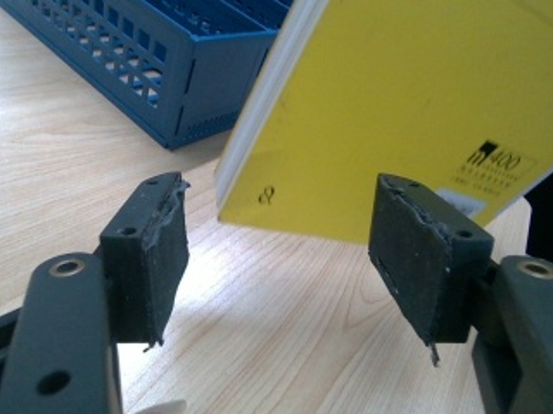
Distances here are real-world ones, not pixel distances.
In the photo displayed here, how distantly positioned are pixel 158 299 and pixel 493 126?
0.158 m

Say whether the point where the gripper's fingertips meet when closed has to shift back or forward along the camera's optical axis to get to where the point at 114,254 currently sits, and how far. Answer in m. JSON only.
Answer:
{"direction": "back", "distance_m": 0.032}

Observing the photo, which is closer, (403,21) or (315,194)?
(403,21)

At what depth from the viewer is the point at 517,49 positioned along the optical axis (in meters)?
0.147

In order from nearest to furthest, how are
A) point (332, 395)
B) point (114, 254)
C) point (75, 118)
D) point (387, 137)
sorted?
point (114, 254) → point (387, 137) → point (332, 395) → point (75, 118)

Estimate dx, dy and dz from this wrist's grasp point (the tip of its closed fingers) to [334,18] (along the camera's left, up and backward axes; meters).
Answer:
(-0.021, 0.061, -0.023)

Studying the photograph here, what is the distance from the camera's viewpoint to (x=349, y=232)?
199 mm

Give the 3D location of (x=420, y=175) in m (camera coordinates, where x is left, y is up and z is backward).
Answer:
(-0.068, 0.015, -0.180)

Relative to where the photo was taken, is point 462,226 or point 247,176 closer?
point 462,226

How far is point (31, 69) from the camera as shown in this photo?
292 millimetres

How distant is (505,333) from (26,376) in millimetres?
79

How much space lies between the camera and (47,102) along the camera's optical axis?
0.272m

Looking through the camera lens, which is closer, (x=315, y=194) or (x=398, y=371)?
(x=315, y=194)

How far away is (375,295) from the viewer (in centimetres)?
25.7

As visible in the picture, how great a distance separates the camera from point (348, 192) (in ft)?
0.595

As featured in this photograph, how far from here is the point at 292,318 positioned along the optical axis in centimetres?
21.9

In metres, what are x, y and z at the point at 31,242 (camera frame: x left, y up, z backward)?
(0.129, -0.019, -0.191)

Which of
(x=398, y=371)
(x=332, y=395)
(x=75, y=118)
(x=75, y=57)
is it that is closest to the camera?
(x=332, y=395)

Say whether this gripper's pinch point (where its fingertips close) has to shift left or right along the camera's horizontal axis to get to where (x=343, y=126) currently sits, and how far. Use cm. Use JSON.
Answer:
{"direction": "right", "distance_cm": 2.9}

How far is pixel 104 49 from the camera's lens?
284 millimetres

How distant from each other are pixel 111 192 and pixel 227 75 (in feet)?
0.399

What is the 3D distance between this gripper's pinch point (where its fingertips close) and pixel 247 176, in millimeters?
61

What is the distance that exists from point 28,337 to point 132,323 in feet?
0.089

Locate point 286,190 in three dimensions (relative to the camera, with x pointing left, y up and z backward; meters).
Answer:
(-0.004, 0.008, -0.175)

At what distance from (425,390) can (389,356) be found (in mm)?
26

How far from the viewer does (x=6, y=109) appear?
0.251 m

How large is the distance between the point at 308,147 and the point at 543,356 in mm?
120
